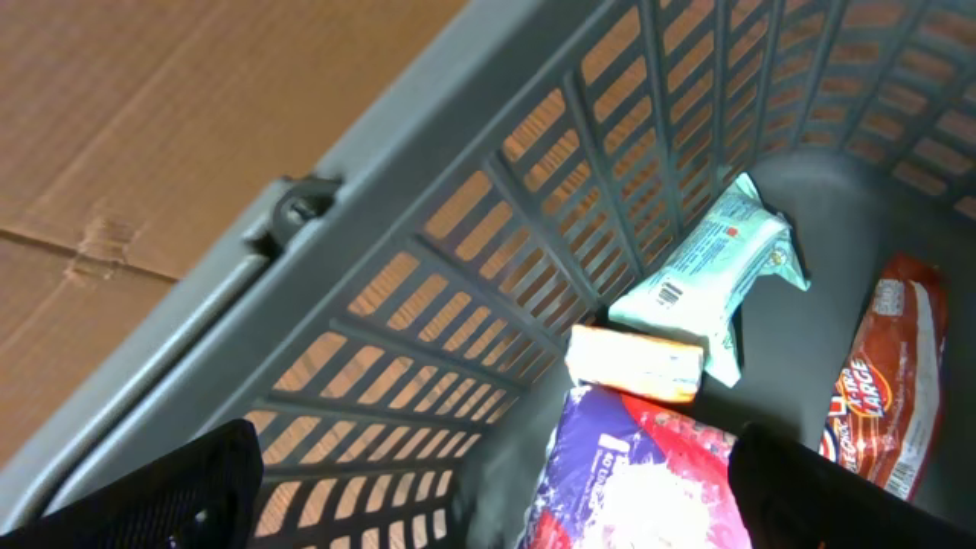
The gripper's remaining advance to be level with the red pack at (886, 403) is 13.6 centimetres.
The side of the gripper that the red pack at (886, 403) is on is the right.
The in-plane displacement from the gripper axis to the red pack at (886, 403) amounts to 21.3 centimetres to the right and 10.6 centimetres down.
